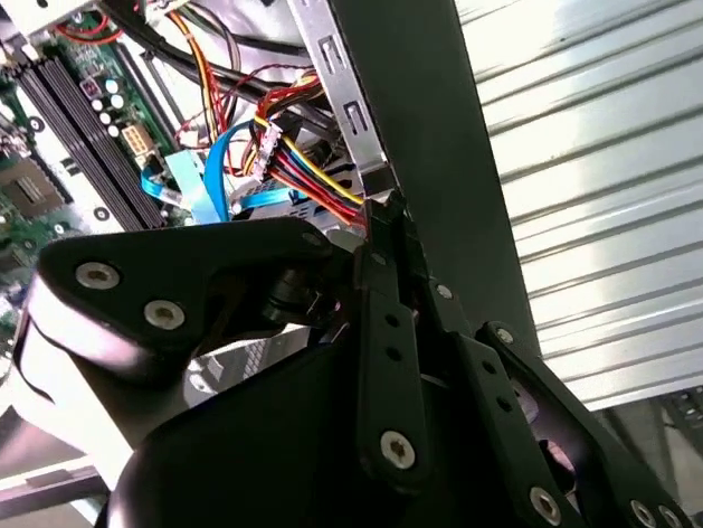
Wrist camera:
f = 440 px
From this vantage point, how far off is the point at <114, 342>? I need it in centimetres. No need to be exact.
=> Around 7 cm.
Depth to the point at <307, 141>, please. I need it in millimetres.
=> Around 308 mm.
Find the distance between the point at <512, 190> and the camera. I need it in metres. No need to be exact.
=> Around 0.35 m.
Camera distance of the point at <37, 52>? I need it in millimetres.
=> Around 268 mm.
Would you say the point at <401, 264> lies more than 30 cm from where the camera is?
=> No.
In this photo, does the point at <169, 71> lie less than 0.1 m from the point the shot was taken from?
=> No.
